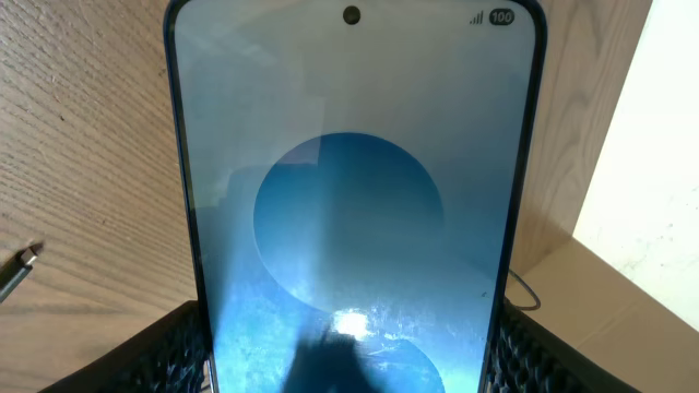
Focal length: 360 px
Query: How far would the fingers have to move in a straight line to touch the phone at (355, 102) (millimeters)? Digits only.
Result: 58
